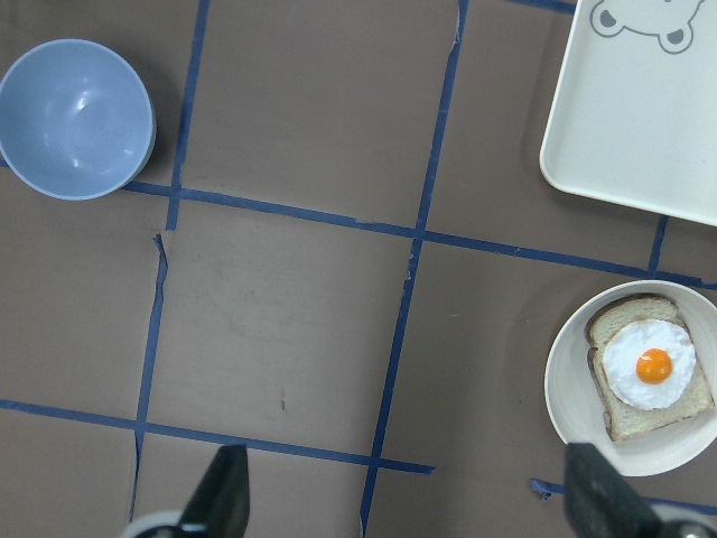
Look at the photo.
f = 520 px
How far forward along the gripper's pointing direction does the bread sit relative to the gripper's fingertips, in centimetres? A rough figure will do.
Still 34 cm.
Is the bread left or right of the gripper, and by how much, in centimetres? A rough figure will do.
25 cm right to line up with the bread.
